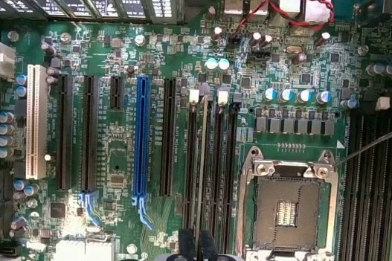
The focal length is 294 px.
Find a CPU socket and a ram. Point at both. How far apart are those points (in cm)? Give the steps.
CPU socket: pixel (288, 213), depth ≈ 23.1 cm
Ram: pixel (202, 161), depth ≈ 22.6 cm
Gap in the image plane ≈ 8.0 cm
Depth gap = 23.1 − 22.6 = 0.5 cm
Straight-line distance = √(gap in the image plane² + depth gap²) = √(8.0² + 0.5²) = 8.0 cm
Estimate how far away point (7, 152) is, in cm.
22.8
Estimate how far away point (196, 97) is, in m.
0.211
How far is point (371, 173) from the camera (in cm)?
22.8
